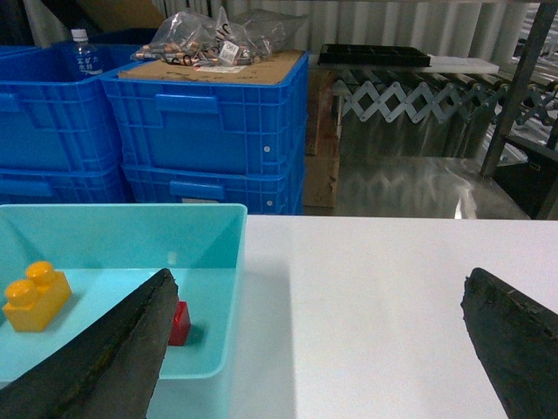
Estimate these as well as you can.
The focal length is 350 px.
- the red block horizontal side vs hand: left
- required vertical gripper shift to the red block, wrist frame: down 8.1 inches
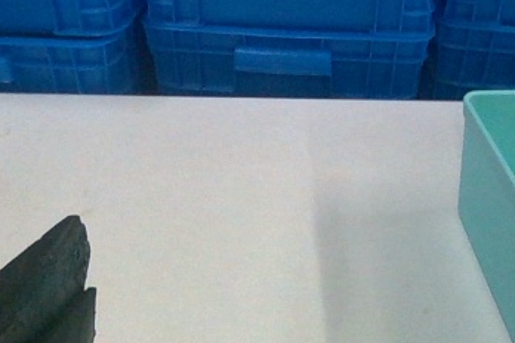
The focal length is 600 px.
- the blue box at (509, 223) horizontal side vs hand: right
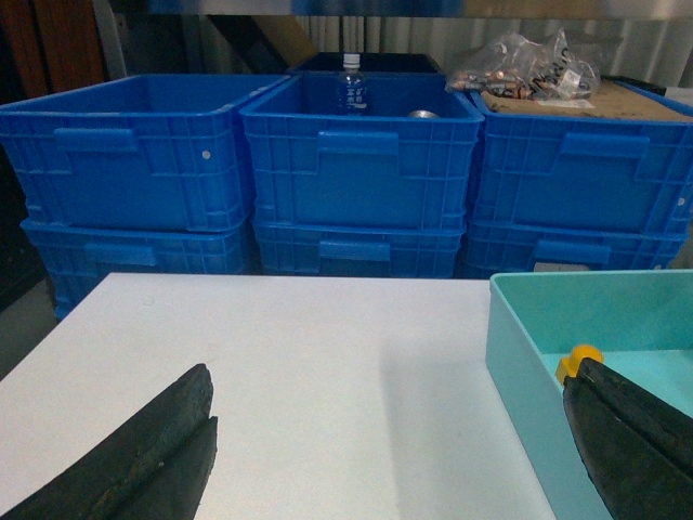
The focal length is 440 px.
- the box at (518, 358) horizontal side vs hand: right
